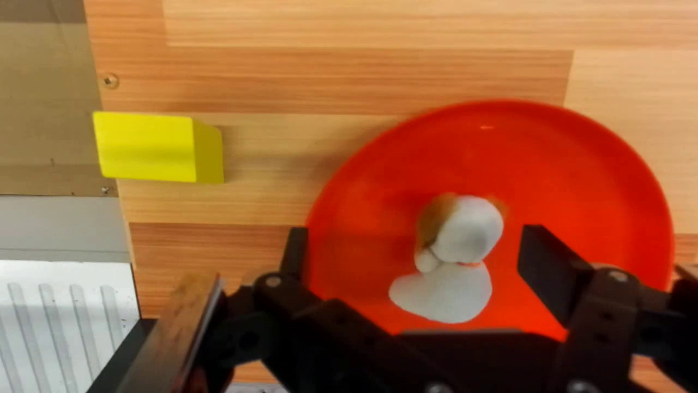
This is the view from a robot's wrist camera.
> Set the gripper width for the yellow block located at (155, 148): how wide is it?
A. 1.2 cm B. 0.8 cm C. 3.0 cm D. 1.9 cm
C
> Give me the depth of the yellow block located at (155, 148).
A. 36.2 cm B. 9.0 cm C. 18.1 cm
C
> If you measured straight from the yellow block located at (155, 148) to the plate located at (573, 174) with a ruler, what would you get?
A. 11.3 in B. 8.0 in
B
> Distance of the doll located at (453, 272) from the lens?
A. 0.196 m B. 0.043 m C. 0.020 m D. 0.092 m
A
